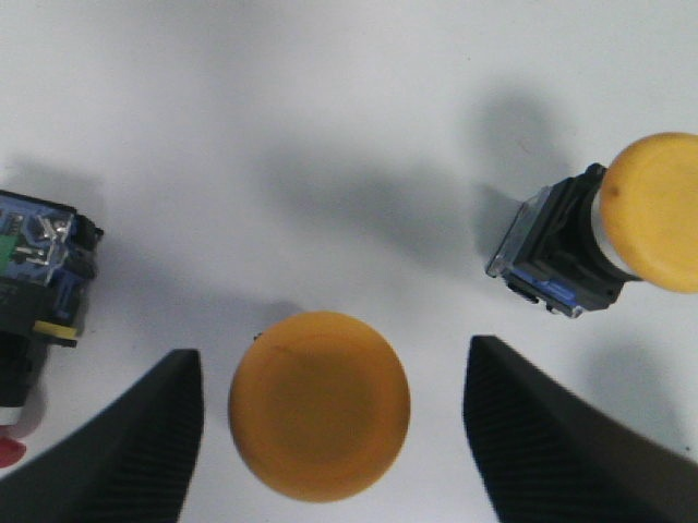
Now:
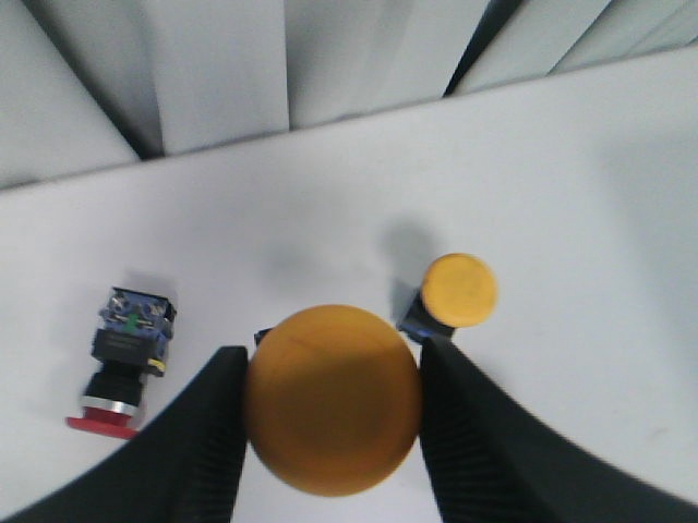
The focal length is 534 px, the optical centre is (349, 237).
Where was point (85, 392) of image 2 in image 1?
out of view
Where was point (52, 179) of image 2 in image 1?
out of view
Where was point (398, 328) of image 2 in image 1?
[493, 275]
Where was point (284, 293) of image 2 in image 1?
[293, 206]
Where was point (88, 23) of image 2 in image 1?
out of view
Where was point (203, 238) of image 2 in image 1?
[152, 102]
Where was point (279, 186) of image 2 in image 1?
[288, 16]
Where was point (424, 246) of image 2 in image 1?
[542, 133]
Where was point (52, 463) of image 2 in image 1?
out of view
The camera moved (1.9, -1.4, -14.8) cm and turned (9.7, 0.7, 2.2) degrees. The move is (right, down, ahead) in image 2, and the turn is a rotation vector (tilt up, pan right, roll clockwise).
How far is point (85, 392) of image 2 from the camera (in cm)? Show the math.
In image 1: out of view, so can't triangulate
Estimated depth ≈ 28.9 cm
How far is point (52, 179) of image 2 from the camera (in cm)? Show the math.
In image 1: out of view, so can't triangulate
Estimated depth ≈ 35.7 cm
